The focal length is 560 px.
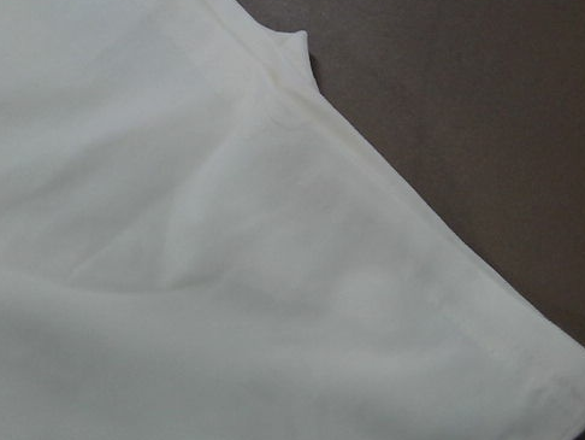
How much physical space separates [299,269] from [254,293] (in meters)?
0.018

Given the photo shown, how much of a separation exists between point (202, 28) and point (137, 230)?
3.44 inches

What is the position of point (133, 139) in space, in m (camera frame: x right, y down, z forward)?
(-0.064, -0.032, 0.223)

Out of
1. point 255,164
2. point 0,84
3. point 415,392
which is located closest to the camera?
point 415,392

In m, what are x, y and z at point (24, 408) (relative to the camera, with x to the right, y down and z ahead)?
(-0.098, 0.069, 0.209)

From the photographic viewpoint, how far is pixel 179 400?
0.646ft

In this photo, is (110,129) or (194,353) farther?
(110,129)

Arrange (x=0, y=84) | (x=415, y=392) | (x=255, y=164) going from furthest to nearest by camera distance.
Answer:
(x=0, y=84) > (x=255, y=164) > (x=415, y=392)

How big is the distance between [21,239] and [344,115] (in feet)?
0.451

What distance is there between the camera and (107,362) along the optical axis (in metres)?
0.201

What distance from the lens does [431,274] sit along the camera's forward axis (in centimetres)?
19.2

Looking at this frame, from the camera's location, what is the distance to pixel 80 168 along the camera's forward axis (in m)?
0.225

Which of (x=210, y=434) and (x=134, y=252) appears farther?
(x=134, y=252)

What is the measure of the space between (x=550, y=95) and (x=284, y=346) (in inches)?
5.12

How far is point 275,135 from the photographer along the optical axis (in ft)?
0.692

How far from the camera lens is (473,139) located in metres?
0.199

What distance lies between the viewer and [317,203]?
0.203 meters

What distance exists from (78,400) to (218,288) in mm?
64

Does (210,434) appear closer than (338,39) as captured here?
Yes

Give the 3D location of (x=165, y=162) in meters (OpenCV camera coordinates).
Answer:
(-0.050, -0.023, 0.218)

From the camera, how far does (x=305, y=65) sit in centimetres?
21.5

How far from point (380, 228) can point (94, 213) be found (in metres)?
0.112

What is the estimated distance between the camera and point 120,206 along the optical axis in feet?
0.718
